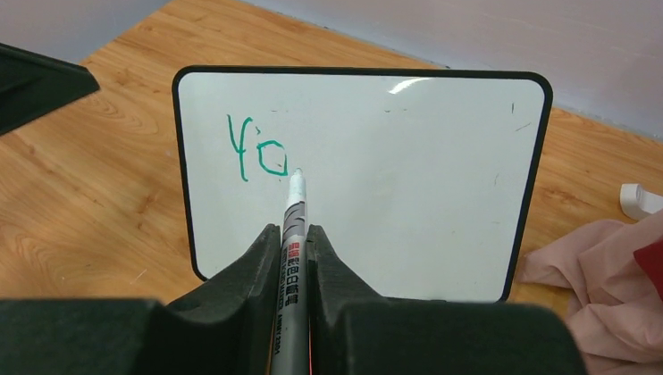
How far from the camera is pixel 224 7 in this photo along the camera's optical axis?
0.71 metres

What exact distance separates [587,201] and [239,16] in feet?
2.02

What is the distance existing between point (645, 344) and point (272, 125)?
1.047 feet

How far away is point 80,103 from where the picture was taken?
0.56m

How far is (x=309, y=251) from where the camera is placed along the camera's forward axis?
4.50 inches

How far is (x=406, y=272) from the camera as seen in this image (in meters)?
0.34

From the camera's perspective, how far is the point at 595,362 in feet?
1.13

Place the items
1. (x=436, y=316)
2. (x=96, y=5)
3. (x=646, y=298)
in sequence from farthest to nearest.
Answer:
1. (x=96, y=5)
2. (x=646, y=298)
3. (x=436, y=316)

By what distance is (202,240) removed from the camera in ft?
1.19

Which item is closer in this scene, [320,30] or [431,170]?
[431,170]

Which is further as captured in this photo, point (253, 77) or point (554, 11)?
point (554, 11)

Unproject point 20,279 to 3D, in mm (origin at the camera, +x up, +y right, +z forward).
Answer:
(-101, -344, 402)

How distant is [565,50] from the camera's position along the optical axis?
0.52m

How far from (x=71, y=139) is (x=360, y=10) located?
485 mm

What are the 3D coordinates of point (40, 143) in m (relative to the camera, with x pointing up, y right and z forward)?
(0.063, -0.413, 0.518)

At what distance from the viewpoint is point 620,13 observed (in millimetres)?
459

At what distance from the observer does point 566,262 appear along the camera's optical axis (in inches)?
14.37

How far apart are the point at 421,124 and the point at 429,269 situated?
0.12 meters

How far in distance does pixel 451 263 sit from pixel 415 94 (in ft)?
0.48

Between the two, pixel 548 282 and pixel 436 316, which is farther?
pixel 548 282

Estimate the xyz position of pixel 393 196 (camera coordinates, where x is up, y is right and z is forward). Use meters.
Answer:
(-0.008, 0.050, 0.314)

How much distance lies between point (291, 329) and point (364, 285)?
2.2 centimetres

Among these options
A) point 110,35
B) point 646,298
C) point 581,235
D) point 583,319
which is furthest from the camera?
point 110,35
